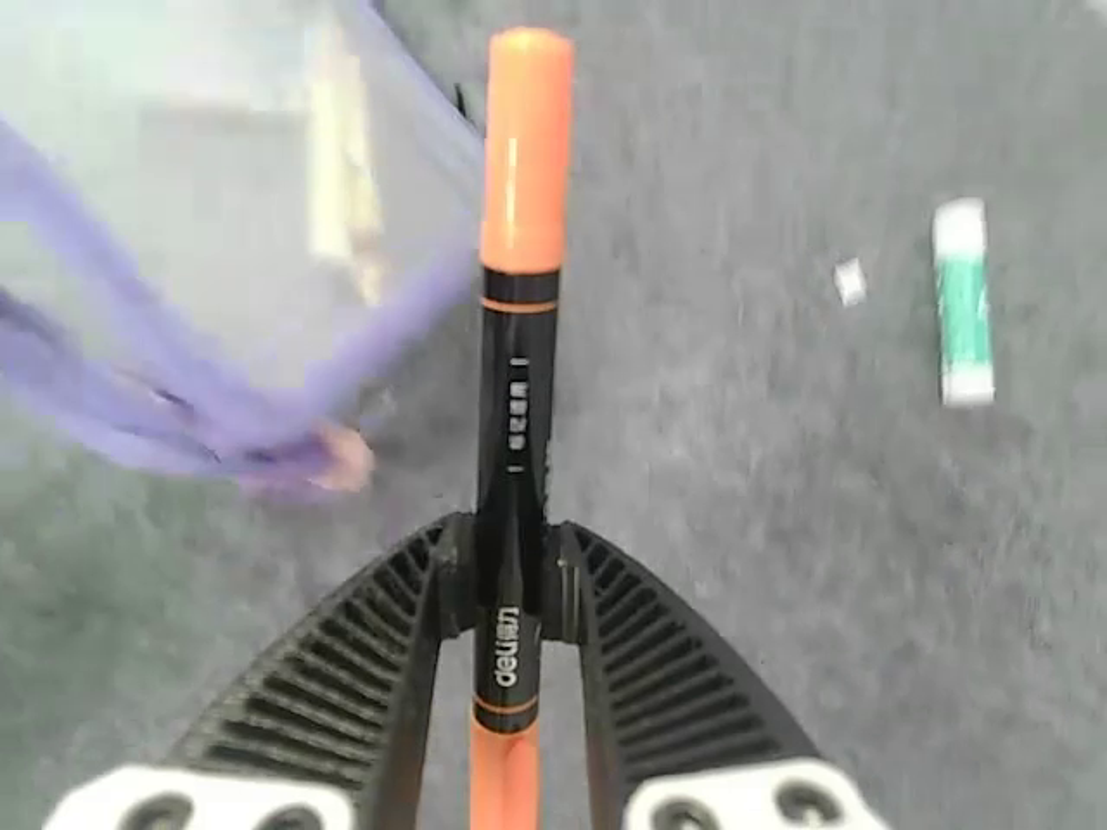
Quick question, how long is the glue stick at column 964, row 300? Measure in millimeters.

93

Quick check: how far is the orange-capped black marker at column 521, row 294 from the glue stick at column 964, row 300? Measure in millimeters.

277

Let me know the depth of the small white scrap at column 848, row 282. Measure in millimeters.

343

